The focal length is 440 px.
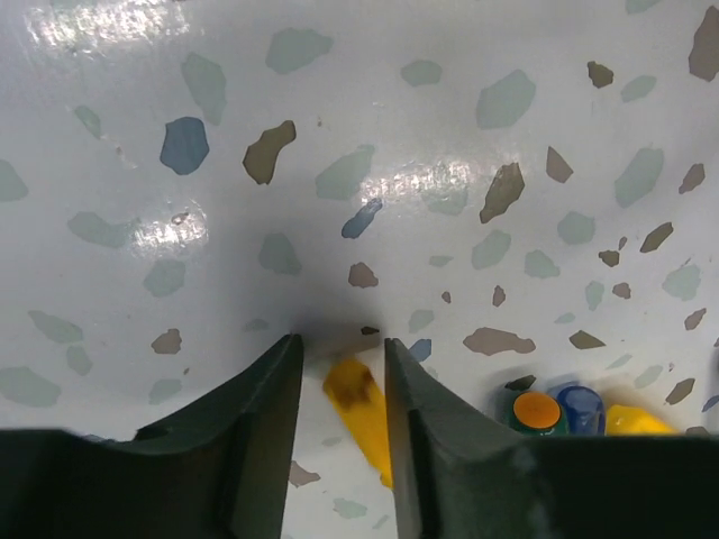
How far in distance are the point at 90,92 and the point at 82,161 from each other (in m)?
0.018

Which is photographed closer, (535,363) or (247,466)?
(247,466)

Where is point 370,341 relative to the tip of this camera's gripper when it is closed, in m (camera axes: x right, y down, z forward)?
(0.009, 0.000, 0.009)

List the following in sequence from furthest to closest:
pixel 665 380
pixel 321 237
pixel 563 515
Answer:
pixel 665 380 > pixel 321 237 > pixel 563 515

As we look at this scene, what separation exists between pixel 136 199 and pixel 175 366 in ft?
0.191

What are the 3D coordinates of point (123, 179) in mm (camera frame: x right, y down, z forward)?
(-66, -25, 117)

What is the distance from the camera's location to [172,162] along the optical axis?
11.8 cm

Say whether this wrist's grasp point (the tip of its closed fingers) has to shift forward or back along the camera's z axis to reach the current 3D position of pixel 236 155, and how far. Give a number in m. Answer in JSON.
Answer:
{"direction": "back", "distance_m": 0.028}

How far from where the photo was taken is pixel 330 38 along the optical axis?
0.112 metres

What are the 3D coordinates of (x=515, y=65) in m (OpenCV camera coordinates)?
(0.042, -0.059, 0.123)

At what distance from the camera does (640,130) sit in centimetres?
14.0

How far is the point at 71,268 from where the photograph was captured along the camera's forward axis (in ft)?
0.411

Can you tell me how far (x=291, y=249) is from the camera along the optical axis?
0.445 feet

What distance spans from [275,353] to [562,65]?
4.60 inches

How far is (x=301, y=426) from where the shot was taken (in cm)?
16.8

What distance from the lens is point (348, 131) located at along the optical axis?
0.123 m

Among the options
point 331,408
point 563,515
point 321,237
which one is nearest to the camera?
point 563,515

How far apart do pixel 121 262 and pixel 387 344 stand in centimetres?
8.3

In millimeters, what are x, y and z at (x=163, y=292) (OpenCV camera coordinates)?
(-62, 6, 134)

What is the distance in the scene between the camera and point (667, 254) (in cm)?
16.5

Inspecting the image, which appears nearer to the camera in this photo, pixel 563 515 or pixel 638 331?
pixel 563 515

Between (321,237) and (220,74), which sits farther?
(321,237)

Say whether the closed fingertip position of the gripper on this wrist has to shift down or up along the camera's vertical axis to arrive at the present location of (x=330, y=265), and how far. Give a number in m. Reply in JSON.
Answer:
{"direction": "up", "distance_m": 0.027}

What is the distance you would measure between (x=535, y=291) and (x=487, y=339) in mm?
25

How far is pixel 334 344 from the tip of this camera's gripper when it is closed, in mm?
7

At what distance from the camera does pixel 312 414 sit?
0.548ft

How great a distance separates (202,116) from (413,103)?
57mm
